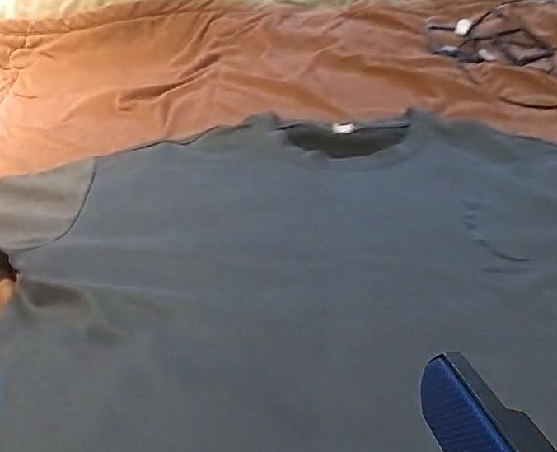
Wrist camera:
Operator: Estimate depth: the spot at (301, 197).
Robot: Around 35.3 centimetres
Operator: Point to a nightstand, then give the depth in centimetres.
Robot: I don't see any nightstand in this image.
Operator: Guess how far the spot at (231, 434) is from the lens.
Robot: Around 20.0 centimetres
